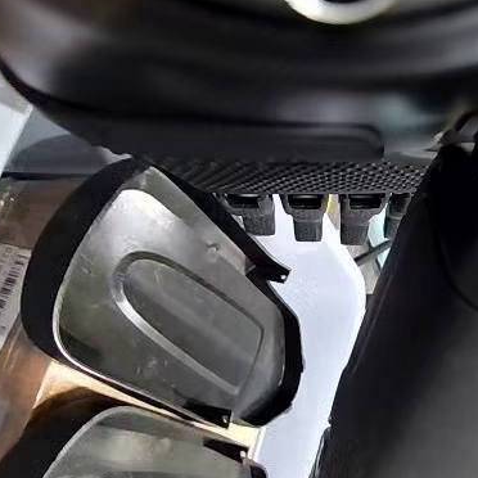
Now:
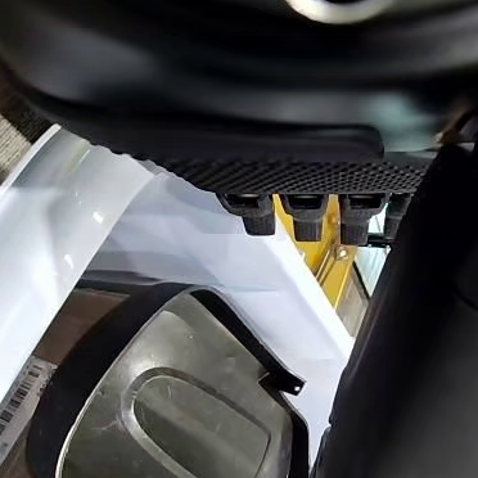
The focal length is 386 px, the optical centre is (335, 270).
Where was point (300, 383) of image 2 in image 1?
[285, 271]
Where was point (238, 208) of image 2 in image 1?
on the gripper
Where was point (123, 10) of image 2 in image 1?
on the gripper
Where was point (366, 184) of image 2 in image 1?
on the gripper
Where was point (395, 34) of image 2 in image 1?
on the gripper
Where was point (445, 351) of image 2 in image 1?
on the gripper
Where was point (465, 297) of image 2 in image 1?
on the gripper
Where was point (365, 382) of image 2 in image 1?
on the gripper
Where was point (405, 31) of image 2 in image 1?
on the gripper
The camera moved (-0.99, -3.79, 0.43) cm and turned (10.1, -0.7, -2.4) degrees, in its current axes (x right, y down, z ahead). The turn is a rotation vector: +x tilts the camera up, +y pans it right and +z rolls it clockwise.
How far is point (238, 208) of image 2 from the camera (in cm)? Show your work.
Match in image 1: it moves with the camera, so can't triangulate
Estimated depth: about 13.3 cm
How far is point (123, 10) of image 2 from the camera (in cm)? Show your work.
Match in image 1: it moves with the camera, so can't triangulate
Estimated depth: about 4.6 cm
